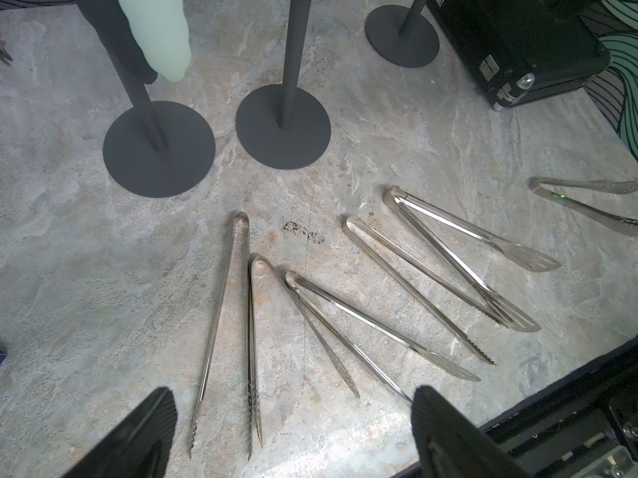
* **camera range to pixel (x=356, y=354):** 32.4 centimeters
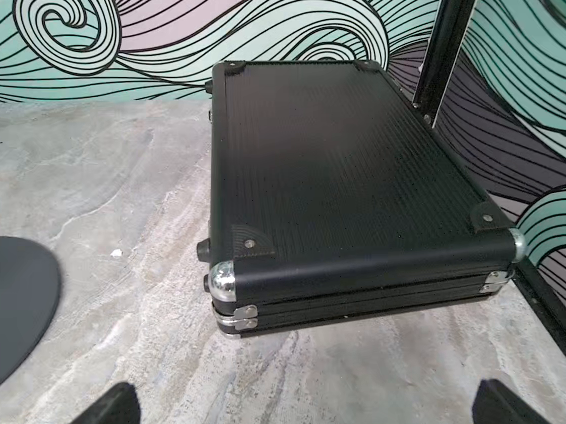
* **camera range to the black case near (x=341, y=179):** 27.1 centimeters
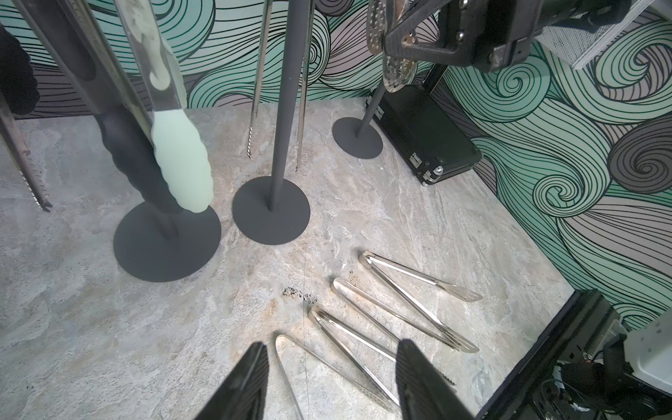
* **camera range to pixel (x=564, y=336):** 49.0 centimeters
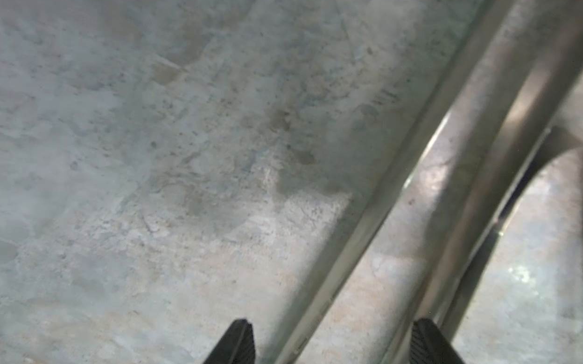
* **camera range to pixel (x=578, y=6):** 6.5 centimeters
